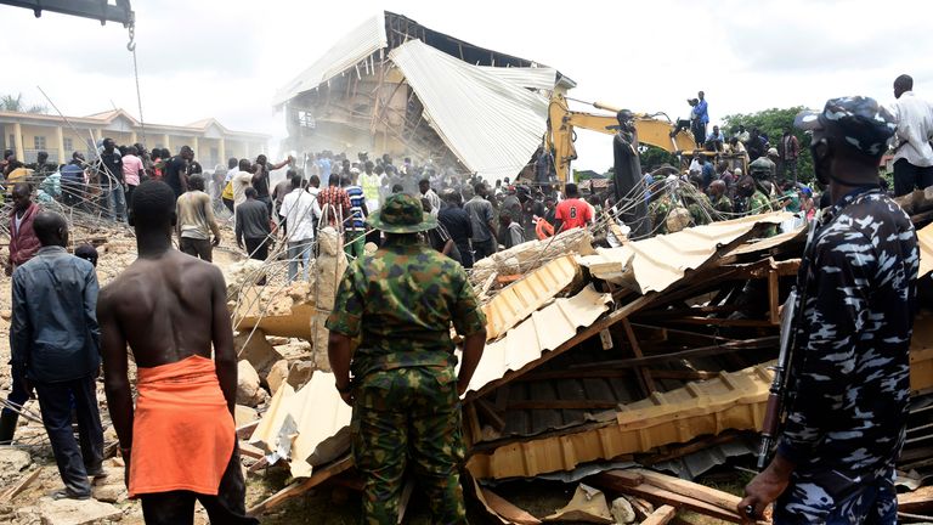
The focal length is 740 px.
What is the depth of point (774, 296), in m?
4.324
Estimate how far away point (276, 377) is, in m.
6.211
